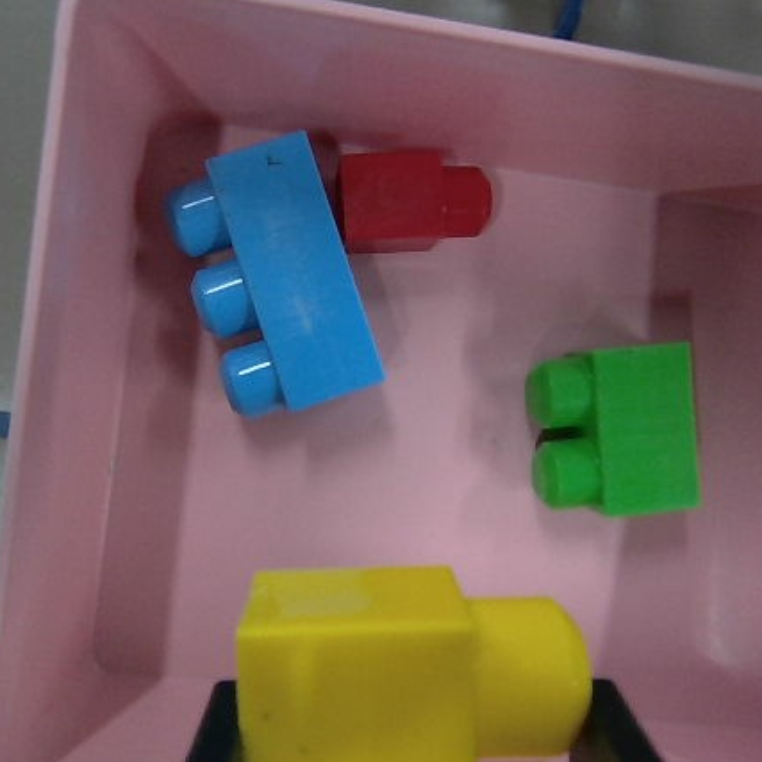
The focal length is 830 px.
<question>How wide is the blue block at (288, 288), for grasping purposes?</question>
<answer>5.2 centimetres.</answer>
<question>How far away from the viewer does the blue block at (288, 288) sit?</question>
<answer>26.7 centimetres.</answer>
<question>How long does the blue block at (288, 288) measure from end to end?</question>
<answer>8.4 centimetres.</answer>
